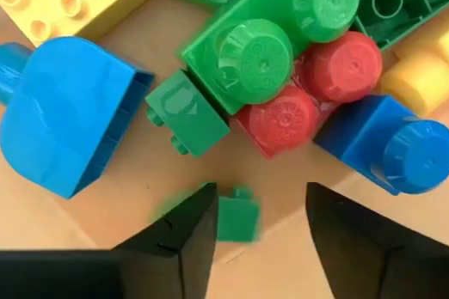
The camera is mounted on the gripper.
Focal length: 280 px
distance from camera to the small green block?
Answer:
14 centimetres
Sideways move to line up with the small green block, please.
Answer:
left 1 centimetre
